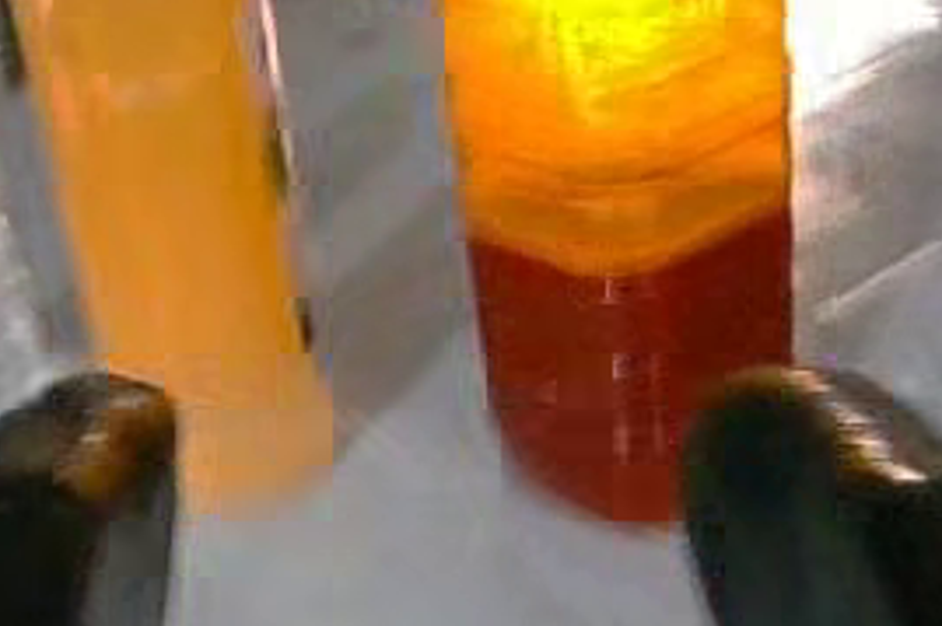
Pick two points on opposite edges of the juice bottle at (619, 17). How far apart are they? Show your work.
True size ≈ 5.9 cm
Edges: (443, 24), (782, 11)
Size in the image = √((782 - 443)² + (24 - 11)²) = 339 px
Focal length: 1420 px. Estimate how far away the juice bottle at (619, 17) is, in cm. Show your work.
Distance from the camera = focal length × true size / size in the image = 1420 × 5.9 / 339 = 24.7 cm
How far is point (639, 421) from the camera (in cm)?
27.1
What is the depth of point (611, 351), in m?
0.267
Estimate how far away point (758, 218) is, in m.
0.255
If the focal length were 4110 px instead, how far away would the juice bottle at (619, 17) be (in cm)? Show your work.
Distance from the camera = focal length × true size / size in the image = 4110 × 5.9 / 339 = 71.5 cm
